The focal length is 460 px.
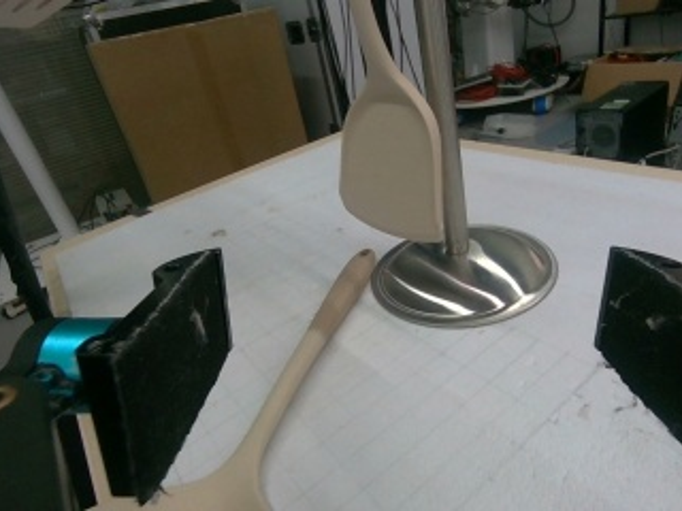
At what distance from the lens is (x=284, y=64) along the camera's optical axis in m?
2.036

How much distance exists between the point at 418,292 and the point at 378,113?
0.139m

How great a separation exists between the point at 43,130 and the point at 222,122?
998 mm

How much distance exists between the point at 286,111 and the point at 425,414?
78.96 inches

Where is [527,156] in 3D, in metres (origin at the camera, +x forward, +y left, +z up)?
(0.554, -0.229, 0.121)

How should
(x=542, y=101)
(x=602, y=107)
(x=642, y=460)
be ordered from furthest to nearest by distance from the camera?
(x=542, y=101) → (x=602, y=107) → (x=642, y=460)

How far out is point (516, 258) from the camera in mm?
360

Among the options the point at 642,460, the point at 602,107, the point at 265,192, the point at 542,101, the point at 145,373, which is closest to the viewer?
the point at 145,373

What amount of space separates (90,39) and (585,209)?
2054 millimetres

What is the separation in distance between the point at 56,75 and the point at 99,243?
2.133 meters

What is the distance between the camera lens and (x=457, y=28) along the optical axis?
116.58 inches

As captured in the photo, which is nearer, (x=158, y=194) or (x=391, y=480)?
(x=391, y=480)

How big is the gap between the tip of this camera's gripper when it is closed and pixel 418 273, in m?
0.267

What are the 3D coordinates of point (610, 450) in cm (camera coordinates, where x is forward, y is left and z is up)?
(21.5, -13.0, -9.4)

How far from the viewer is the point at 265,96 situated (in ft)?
6.680

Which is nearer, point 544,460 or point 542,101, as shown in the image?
point 544,460

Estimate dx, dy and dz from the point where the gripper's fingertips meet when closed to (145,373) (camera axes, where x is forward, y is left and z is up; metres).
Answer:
(-0.043, 0.043, -0.011)

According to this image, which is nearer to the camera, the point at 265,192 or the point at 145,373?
the point at 145,373

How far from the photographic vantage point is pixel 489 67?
9.580ft

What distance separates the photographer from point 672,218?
0.370 m

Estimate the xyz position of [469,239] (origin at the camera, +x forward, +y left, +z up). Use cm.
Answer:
(39.6, -11.2, 1.4)

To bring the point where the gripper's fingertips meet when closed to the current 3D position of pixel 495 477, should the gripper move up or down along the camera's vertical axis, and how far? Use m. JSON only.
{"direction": "down", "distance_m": 0.101}

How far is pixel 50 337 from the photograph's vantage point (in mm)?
72

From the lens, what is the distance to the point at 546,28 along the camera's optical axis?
3.112m

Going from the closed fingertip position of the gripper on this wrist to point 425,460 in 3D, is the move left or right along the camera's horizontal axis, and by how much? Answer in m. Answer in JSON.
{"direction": "right", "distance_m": 0.029}

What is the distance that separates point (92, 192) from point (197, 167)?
85.0 centimetres

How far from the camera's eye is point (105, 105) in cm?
242.1
